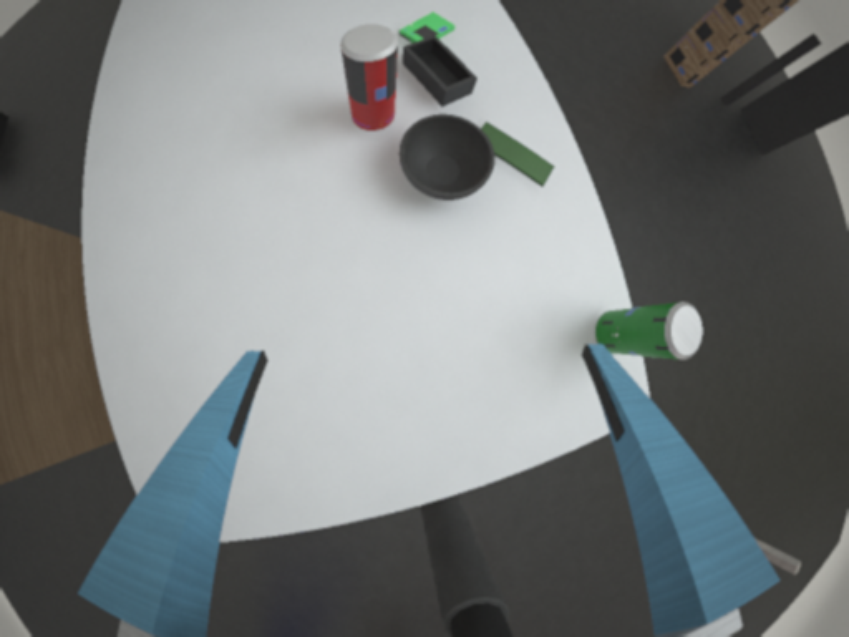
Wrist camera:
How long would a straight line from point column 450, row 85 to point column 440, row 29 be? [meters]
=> 0.11 meters.
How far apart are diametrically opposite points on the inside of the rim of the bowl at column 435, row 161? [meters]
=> 0.09 meters.
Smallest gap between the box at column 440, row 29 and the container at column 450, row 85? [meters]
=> 0.01 meters.
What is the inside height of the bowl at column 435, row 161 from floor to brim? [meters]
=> 0.04 meters.
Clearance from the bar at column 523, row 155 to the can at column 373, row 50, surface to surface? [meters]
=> 0.10 meters.
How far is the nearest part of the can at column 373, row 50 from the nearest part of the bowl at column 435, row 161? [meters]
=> 0.03 meters.
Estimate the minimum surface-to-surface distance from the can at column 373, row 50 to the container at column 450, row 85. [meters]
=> 0.05 meters.
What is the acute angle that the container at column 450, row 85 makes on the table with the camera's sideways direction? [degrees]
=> 55 deg.
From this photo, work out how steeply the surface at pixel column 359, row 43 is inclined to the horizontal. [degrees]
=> 1 deg.
